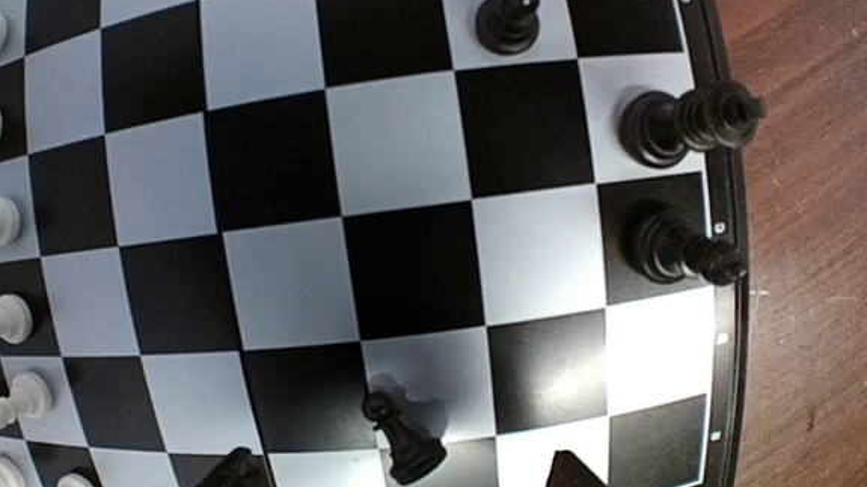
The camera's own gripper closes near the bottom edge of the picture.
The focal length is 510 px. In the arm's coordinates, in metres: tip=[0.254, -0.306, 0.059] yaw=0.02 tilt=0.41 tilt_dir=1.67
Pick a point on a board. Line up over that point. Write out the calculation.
Board: pixel (296, 199)
Spot straight below the gripper: (407, 422)
Error right in the picture ≈ -0.028 m
Error up in the picture ≈ 0.057 m
Picture right, in the arm's axes = (cos(yaw), sin(yaw)) = (cos(0.02), sin(0.02)) = (1.000, 0.020)
Picture up, in the arm's axes = (-sin(yaw), cos(yaw)) = (-0.020, 1.000)
Move = error right × picture right + error up × picture up = -0.028 × (1.000, 0.020) + 0.057 × (-0.020, 1.000) = (-0.029, 0.056) m
Goal = tip + move = (0.254, -0.306) + (-0.029, 0.056) = (0.225, -0.250) m
Length of the move = √((-0.029)² + 0.056²) = 0.063 m
Lined up already (within 0.02 m)? 0.063 ≥ 0.02, so no
